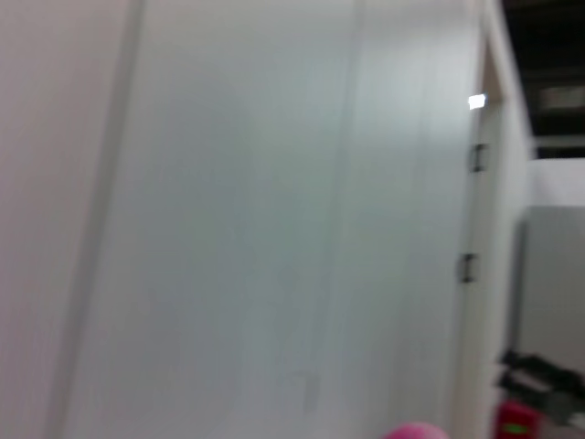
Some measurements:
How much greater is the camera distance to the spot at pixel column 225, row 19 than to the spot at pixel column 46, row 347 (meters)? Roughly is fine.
Along the depth axis, the spot at pixel column 225, row 19 lies beyond the spot at pixel column 46, row 347 by 0.10 meters.
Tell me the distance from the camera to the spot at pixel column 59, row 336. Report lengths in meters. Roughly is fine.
The spot at pixel column 59, row 336 is at a depth of 0.25 meters.
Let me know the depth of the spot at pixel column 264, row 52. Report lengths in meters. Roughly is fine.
As far as I can tell, the spot at pixel column 264, row 52 is 0.38 meters from the camera.
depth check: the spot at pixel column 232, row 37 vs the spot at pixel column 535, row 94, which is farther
Between the spot at pixel column 232, row 37 and the spot at pixel column 535, row 94, the object deeper in the scene is the spot at pixel column 535, row 94.
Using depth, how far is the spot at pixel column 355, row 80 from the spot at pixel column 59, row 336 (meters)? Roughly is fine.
The vector from the spot at pixel column 355, row 80 to the spot at pixel column 59, row 336 has a length of 0.35 meters.
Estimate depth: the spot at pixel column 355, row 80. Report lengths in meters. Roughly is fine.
The depth at the spot at pixel column 355, row 80 is 0.50 meters.
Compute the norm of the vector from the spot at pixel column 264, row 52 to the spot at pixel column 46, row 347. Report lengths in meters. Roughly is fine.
Between the spot at pixel column 264, row 52 and the spot at pixel column 46, row 347, the distance is 0.23 meters.
